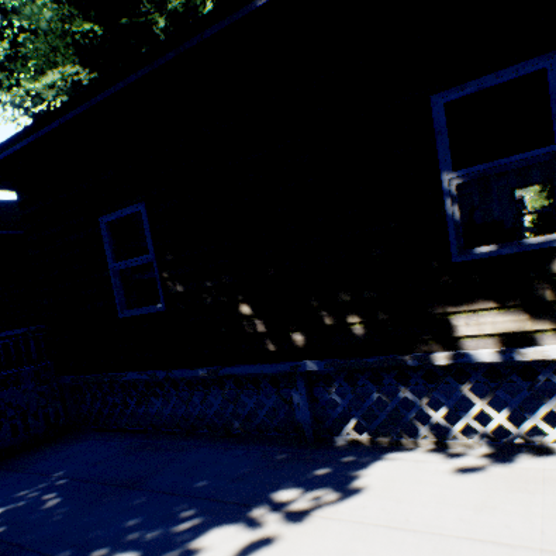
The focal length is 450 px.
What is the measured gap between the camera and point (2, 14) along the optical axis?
706 inches

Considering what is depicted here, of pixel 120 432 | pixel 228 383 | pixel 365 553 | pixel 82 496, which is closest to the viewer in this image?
pixel 365 553

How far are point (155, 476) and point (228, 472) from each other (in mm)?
966

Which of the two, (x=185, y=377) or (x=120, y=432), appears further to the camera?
(x=120, y=432)

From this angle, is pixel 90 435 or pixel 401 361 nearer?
pixel 401 361

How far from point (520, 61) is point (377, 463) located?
156 inches

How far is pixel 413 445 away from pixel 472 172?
2.91 metres

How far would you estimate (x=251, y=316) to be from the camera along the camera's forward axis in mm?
5804

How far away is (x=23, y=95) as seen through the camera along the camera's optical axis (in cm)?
3276

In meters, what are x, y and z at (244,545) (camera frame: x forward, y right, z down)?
(3.45, -0.28, 2.21)

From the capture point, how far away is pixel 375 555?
308 centimetres

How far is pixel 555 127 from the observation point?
4.09 m

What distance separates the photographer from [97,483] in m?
5.28

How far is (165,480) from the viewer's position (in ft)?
16.5

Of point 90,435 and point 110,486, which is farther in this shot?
point 90,435

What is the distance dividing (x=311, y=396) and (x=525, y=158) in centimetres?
337

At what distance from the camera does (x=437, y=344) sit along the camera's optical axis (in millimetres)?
4669

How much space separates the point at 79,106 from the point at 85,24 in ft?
110

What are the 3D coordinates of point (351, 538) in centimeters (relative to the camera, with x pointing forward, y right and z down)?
(334, 57, 206)

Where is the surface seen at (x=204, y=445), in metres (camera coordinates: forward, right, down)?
(6.07, -1.04, 2.39)

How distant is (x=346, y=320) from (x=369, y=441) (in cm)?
147

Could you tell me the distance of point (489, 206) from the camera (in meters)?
13.5

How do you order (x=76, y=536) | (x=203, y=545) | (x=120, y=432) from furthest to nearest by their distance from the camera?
(x=120, y=432) > (x=76, y=536) > (x=203, y=545)
